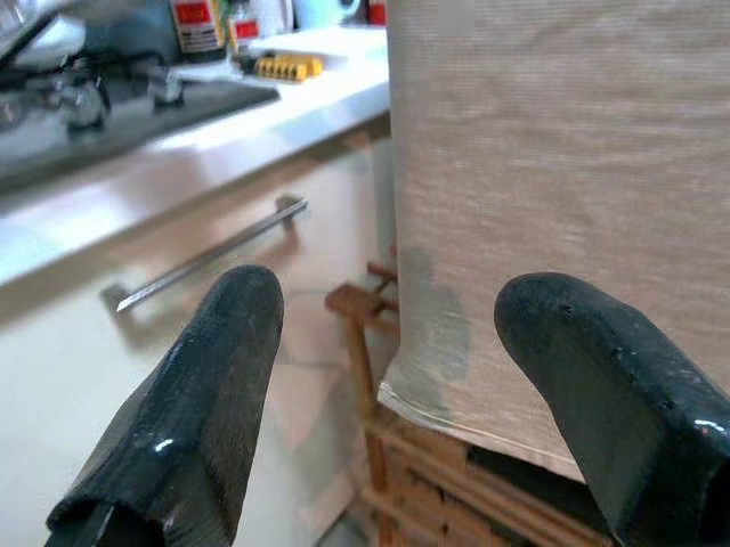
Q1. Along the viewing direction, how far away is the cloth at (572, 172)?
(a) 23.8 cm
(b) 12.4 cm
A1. a

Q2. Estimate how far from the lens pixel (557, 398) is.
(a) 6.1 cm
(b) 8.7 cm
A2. b

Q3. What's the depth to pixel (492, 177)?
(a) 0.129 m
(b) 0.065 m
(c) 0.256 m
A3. c

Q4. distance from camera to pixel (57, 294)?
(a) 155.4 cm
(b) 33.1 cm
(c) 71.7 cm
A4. b

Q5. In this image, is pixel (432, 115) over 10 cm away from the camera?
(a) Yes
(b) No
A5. a

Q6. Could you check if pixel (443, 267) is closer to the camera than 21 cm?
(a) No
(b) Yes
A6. a

